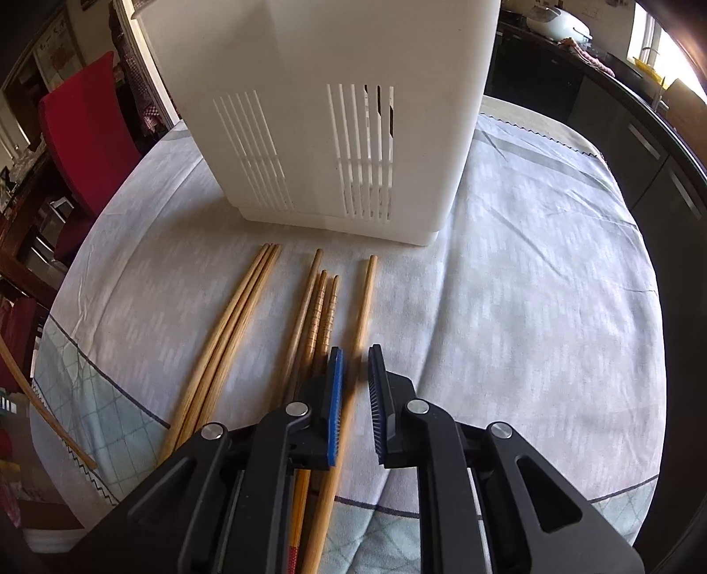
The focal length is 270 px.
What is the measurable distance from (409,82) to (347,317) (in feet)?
0.362

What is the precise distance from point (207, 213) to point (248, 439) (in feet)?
0.578

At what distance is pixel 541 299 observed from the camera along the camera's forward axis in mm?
134

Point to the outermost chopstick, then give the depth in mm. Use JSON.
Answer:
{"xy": [366, 300], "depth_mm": 139}

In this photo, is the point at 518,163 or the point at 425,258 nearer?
the point at 425,258

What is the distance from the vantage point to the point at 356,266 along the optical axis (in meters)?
0.153

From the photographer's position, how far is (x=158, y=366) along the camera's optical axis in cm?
13.3

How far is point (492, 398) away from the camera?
114 millimetres

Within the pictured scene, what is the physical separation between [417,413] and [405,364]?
51 millimetres

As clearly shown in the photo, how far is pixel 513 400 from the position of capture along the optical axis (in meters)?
0.112

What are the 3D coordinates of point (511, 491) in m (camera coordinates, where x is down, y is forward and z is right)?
(0.047, 0.043, 0.038)

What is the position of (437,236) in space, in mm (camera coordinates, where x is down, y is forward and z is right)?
(-32, 149, 49)

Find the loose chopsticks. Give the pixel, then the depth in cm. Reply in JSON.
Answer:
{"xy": [230, 327], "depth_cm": 14.0}

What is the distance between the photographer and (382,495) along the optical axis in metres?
0.099

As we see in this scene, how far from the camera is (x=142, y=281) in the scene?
16.3 cm

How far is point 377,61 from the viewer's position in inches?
2.46

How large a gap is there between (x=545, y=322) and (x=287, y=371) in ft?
0.478

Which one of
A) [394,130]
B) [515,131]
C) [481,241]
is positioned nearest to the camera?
[394,130]

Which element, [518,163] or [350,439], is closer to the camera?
[350,439]
